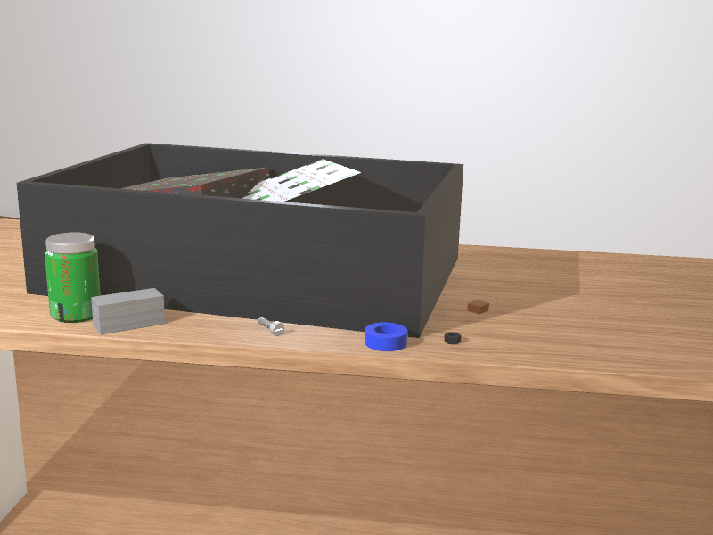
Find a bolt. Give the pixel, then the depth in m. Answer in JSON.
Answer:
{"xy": [272, 326], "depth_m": 1.147}

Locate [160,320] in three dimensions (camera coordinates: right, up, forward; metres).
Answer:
(-0.269, -0.073, 1.182)

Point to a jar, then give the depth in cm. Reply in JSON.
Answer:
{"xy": [71, 275], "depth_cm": 115.7}

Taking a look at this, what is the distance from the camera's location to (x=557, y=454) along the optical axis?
2.146 metres

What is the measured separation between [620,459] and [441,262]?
1083 mm

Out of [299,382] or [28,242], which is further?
[299,382]

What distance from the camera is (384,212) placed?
112.3 centimetres

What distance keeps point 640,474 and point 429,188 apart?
101.6cm

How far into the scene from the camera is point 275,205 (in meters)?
1.157

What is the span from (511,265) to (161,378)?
4.465ft

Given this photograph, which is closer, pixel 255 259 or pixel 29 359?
pixel 255 259

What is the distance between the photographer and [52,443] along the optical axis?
213.5 centimetres

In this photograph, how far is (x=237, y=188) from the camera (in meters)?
1.384

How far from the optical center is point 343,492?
6.409 ft

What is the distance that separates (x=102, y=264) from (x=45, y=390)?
4.347ft

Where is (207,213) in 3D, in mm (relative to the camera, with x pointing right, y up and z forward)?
(-206, 74, 1184)

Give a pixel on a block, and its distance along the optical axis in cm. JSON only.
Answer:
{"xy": [127, 310], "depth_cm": 115.3}

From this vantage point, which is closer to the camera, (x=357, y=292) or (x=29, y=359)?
(x=357, y=292)

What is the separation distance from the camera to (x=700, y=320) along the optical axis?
49.36 inches

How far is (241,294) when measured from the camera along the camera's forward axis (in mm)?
1207
